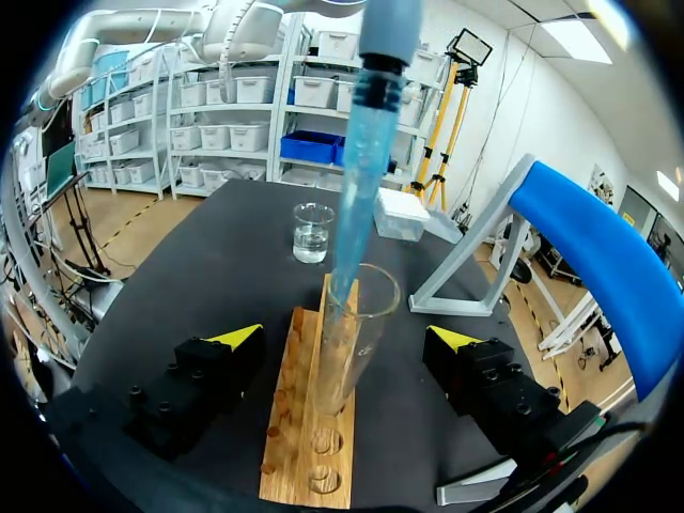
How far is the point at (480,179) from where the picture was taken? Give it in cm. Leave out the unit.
218.8

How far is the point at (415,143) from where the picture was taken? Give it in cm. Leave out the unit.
191.5

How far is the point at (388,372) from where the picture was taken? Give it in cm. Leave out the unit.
24.0

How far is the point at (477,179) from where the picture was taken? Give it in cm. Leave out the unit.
219.4

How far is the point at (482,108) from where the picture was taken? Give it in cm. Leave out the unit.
170.0

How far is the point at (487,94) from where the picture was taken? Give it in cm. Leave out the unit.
159.2

